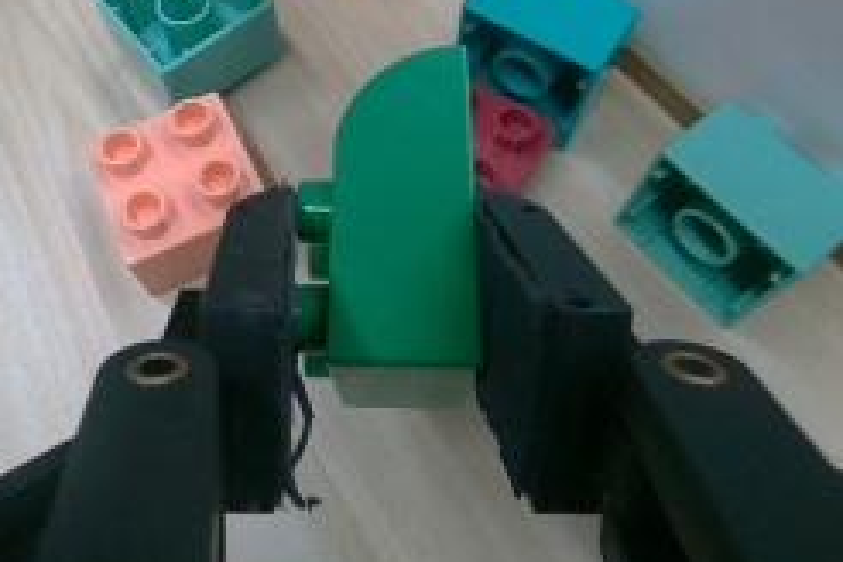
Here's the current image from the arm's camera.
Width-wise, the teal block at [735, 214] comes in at 30 mm.
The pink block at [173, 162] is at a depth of 157 mm.
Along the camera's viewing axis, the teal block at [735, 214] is 130 mm out.
